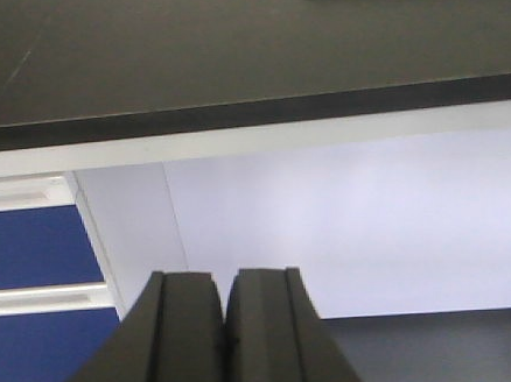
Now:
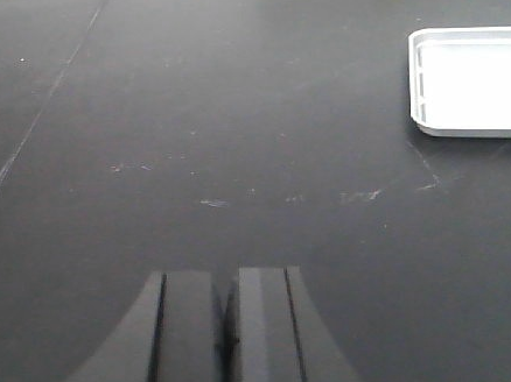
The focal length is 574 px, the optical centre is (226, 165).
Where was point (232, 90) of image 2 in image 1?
out of view
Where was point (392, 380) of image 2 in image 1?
[268, 68]
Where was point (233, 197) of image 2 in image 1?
[194, 18]
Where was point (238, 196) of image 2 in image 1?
[196, 18]
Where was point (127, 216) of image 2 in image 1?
[131, 30]
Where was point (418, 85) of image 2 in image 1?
out of view
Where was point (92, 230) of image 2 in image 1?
[110, 36]
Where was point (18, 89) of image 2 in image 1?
out of view
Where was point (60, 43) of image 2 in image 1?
out of view
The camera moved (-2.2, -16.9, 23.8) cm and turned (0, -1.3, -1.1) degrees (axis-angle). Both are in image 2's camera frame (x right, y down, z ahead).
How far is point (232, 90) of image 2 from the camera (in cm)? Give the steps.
Same point in image 1: out of view, so can't triangulate
Depth by eye ≈ 45.0 cm
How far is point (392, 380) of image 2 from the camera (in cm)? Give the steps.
Same point in image 1: (268, 68)
Lens distortion: small
Without the rotation = (268, 68) rotated by (0, 1.3, 1.1) degrees = (283, 69)
Shift in y = 69 − 380 = -311 px
Pixels from centre = 69 − 165 = -96 px
Depth = (focal length × move down − pixels from centre × move ahead) / shift = (574 × (-16.9) − (-96) × 23.8) / (-311) = (-9700.6 − (-2284.8)) / (-311) = -7415.8 / (-311) = 23.8 cm
